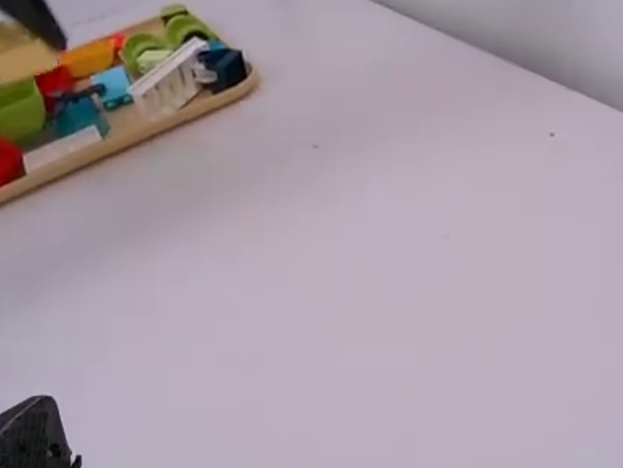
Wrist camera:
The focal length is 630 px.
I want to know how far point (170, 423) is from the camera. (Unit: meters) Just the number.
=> 0.322
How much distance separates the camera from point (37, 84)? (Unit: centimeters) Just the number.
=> 62.8
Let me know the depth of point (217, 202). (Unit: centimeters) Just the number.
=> 45.7
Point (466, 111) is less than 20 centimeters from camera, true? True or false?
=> False.
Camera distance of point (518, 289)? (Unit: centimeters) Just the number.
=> 32.7
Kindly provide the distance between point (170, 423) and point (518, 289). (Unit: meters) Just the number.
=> 0.189
